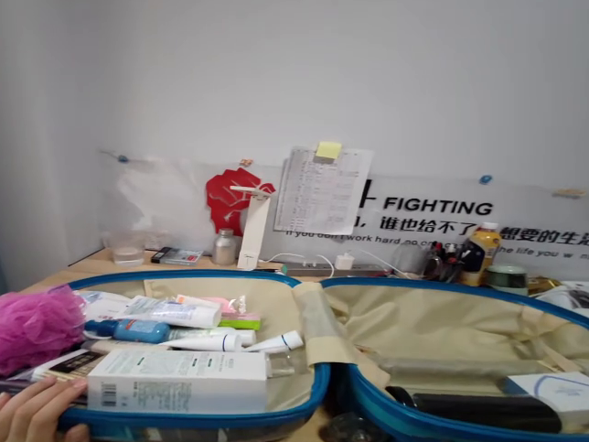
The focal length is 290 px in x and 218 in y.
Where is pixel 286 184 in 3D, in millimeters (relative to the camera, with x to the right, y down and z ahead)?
(-26, -130, 784)

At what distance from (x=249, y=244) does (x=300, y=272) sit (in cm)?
17.6

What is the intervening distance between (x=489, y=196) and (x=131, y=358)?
0.952 metres

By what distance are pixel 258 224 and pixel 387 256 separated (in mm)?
402

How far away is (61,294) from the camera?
346 mm

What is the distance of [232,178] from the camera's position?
77.5 cm

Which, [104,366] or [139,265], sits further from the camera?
[139,265]

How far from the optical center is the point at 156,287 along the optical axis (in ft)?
1.578

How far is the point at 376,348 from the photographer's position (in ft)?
1.710

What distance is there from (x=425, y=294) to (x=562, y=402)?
0.235 m

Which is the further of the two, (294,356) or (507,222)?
(507,222)

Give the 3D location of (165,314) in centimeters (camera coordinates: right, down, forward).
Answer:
(-18.9, 18.2, 39.6)

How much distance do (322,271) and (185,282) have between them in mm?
419

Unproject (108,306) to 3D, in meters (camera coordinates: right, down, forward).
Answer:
(-0.302, 0.183, 0.423)

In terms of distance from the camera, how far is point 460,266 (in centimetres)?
84.4

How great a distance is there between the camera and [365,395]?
0.289 metres

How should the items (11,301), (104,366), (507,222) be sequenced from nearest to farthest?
(104,366) → (11,301) → (507,222)

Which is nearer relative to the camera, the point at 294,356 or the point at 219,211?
the point at 294,356

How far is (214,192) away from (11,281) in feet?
2.154

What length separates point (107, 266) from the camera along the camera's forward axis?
706 mm

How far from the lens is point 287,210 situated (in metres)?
0.822

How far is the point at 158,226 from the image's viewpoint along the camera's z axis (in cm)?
89.3

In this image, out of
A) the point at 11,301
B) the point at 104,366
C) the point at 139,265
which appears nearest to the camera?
the point at 104,366
